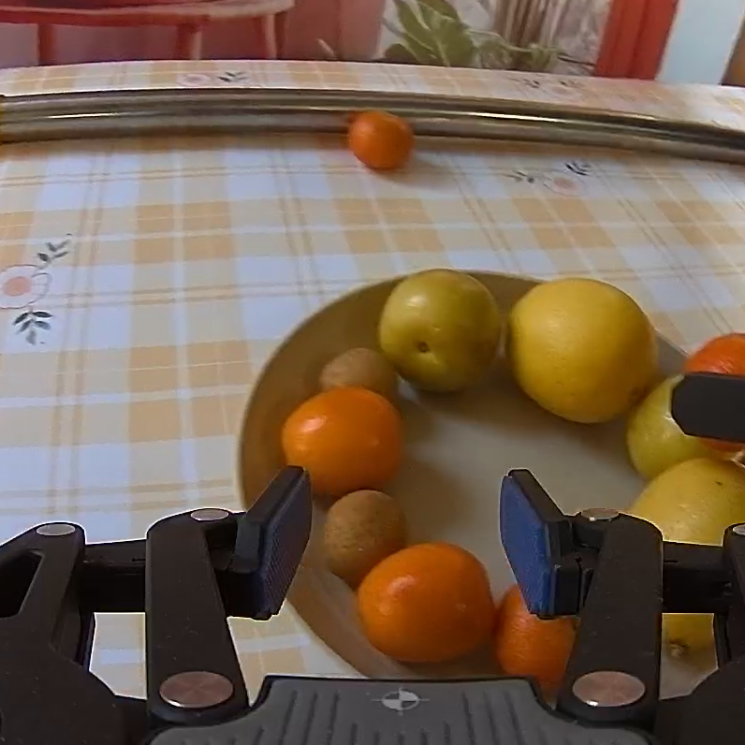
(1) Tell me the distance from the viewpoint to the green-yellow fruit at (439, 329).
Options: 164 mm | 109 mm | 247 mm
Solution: 247 mm
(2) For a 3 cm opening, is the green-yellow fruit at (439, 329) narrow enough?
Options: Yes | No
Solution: No
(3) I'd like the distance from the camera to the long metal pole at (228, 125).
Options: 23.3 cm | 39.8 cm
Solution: 39.8 cm
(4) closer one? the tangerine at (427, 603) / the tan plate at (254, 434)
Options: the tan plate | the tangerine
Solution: the tangerine
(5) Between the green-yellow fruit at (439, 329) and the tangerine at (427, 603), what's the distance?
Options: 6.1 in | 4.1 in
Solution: 4.1 in
